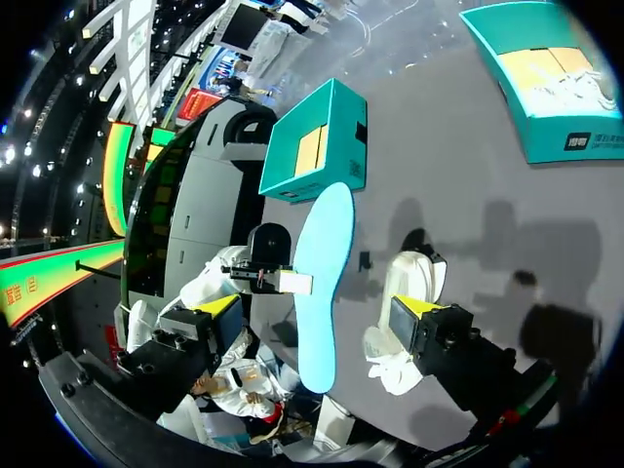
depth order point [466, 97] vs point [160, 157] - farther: Point [160, 157]
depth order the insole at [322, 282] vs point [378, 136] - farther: Point [378, 136]
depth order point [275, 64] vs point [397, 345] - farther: Point [275, 64]
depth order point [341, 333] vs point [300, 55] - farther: Point [300, 55]
